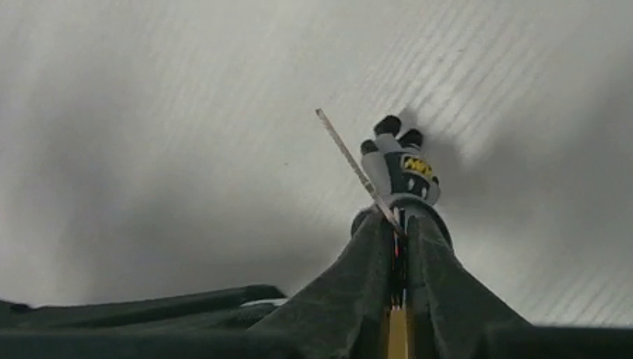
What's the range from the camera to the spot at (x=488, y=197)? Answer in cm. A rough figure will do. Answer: Somewhere near 19 cm.
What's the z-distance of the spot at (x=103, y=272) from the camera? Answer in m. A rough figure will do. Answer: The depth is 0.26 m.
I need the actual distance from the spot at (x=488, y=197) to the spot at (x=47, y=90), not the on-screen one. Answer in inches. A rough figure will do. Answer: That's roughly 7 in.
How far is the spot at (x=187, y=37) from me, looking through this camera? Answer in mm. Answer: It's roughly 222 mm from the lens.
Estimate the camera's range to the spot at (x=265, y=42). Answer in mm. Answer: It's roughly 210 mm from the lens.
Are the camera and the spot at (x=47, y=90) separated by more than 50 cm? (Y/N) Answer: N
